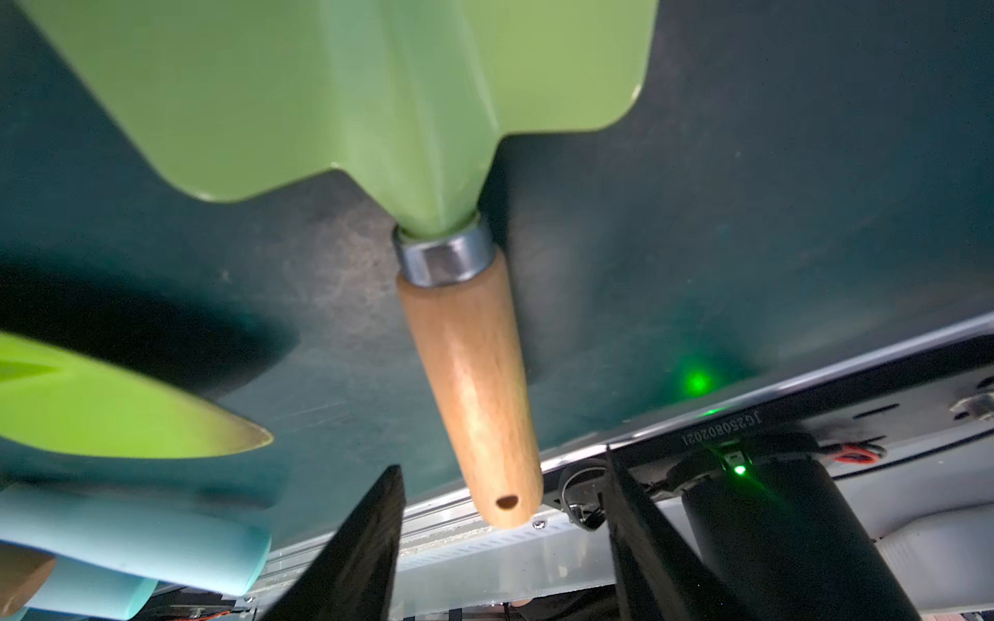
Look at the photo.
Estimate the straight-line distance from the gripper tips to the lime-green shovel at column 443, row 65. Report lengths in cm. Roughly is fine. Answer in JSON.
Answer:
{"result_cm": 9}
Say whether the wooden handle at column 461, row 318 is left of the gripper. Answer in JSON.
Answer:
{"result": true}
